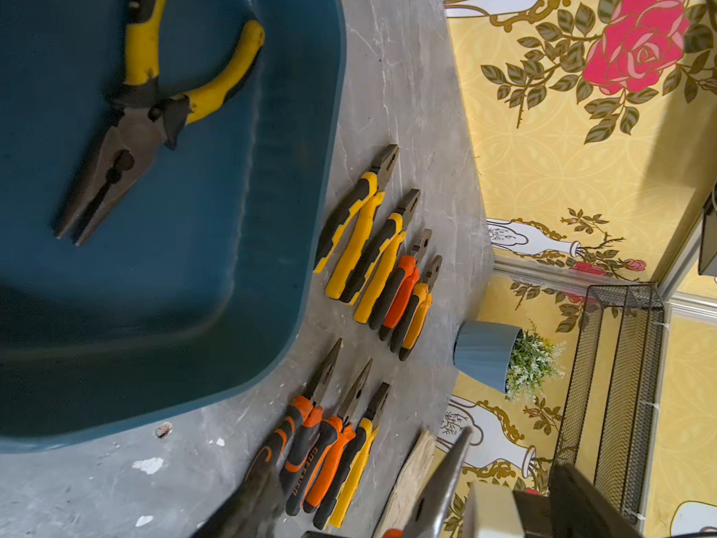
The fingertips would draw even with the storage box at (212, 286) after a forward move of 6.0 inches.
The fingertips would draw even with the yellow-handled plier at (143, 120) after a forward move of 5.2 inches.
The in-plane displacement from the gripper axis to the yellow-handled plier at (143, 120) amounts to 5.4 inches to the left and 3.1 inches up.
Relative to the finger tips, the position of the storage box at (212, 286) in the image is higher.
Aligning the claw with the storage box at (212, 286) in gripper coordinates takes 5.4 inches to the left and 0.8 inches down.
